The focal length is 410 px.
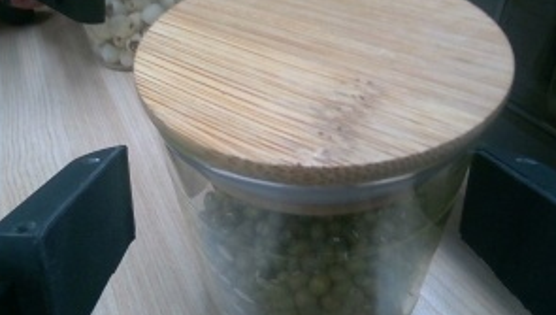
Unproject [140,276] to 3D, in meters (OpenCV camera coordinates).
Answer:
(-0.060, 0.052, 0.179)

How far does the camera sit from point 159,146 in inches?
9.23

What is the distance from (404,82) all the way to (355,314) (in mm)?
66

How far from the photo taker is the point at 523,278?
0.269 ft

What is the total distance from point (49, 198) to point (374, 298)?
8.6 cm

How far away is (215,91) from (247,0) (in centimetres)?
4.6

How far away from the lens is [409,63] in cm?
9.9

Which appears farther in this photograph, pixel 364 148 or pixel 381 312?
pixel 381 312

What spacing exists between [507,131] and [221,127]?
14.7 cm

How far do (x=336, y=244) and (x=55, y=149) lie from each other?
0.665ft

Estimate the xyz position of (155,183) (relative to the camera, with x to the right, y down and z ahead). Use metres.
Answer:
(-0.065, 0.014, 0.215)

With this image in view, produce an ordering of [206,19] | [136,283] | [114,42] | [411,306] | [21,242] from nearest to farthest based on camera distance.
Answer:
[21,242] < [206,19] < [411,306] < [136,283] < [114,42]

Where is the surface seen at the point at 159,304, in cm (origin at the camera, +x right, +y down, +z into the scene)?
(-4.9, 6.0, 17.0)

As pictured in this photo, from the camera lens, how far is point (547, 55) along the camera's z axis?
0.164 m

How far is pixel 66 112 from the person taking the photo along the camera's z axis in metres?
0.260

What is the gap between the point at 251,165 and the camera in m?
0.081

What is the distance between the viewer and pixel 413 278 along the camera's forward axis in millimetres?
121

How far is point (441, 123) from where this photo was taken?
0.276 feet

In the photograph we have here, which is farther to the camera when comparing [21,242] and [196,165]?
[196,165]

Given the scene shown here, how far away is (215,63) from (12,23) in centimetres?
33.4

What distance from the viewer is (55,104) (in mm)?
266

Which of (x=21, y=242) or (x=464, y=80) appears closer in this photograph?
(x=21, y=242)

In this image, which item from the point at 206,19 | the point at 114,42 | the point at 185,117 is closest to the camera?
the point at 185,117
